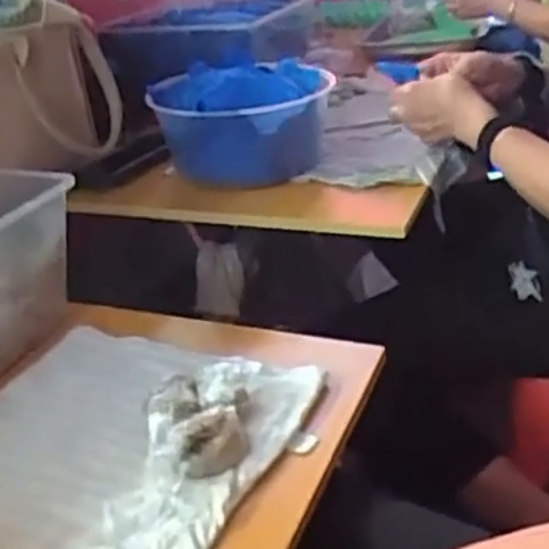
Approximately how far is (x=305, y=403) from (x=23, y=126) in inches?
19.20

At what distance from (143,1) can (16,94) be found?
0.61 m

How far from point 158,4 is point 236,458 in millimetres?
1117

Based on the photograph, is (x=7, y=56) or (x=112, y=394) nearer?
(x=112, y=394)

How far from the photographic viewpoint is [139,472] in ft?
1.91

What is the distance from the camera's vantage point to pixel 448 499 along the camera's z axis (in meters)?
0.93

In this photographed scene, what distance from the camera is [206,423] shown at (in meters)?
0.57

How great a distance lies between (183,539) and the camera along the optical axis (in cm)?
51.6

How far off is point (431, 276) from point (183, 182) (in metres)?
0.34

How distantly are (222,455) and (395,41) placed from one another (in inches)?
48.32

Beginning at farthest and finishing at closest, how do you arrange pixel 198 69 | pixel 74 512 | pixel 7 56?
pixel 198 69 > pixel 7 56 > pixel 74 512

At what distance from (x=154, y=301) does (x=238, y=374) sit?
689 mm

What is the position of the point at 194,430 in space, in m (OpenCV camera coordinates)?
(-0.056, 0.109, 0.568)

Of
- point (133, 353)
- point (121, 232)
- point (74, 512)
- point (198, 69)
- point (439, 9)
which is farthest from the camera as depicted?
point (439, 9)

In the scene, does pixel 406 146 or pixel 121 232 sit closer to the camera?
pixel 406 146

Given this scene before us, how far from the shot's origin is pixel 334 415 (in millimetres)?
621

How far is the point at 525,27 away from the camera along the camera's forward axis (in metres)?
1.50

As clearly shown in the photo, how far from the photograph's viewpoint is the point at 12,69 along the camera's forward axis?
2.780 feet

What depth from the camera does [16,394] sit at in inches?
26.52

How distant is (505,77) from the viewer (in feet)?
3.32

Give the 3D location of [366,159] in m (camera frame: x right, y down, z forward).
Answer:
(0.113, -0.140, 0.967)

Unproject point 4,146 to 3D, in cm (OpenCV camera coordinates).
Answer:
(-30.8, -14.6, 89.4)

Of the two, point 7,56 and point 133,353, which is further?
point 7,56
